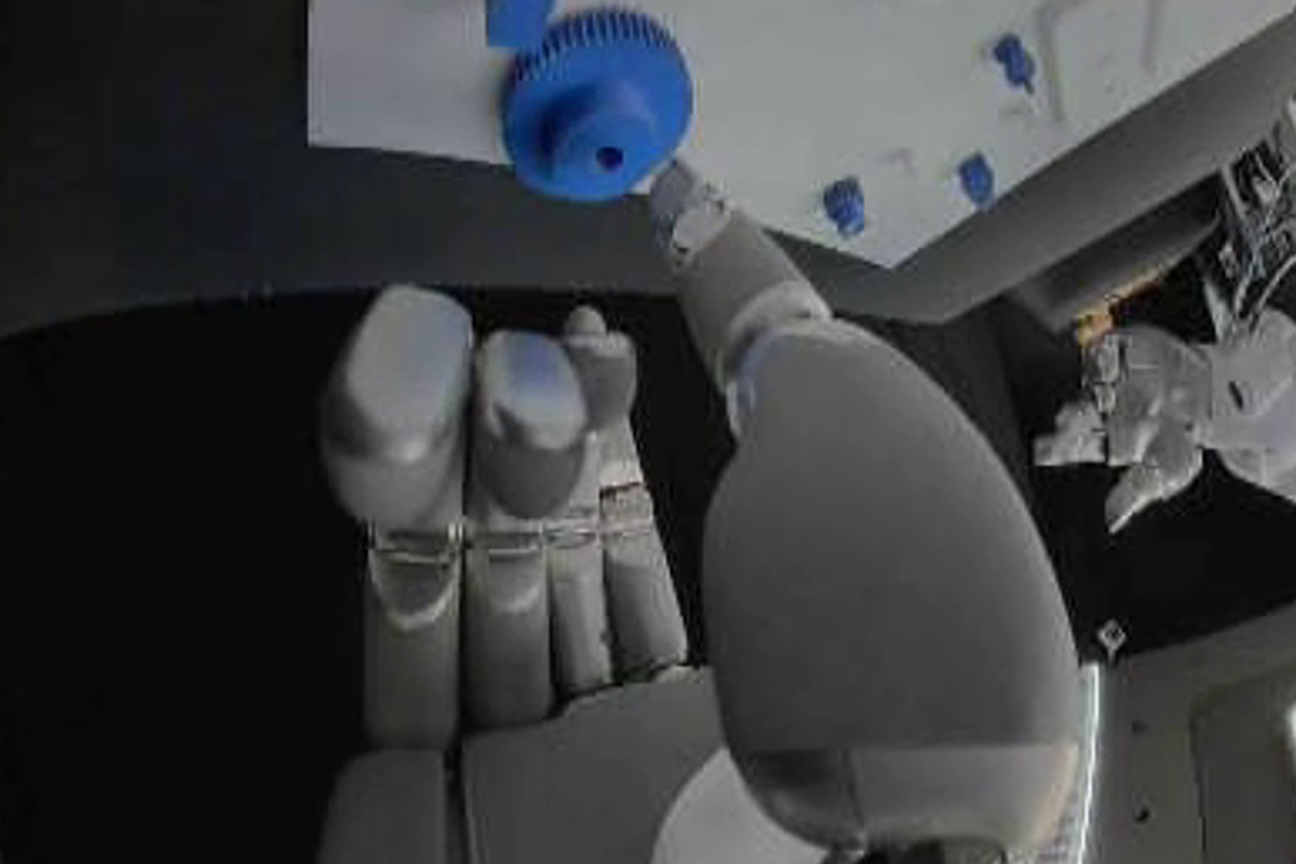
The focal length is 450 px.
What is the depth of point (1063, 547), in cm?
200.1
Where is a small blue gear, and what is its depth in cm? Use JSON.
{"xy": [604, 98], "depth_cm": 11.0}
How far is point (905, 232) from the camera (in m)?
0.301
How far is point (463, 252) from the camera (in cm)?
18.2
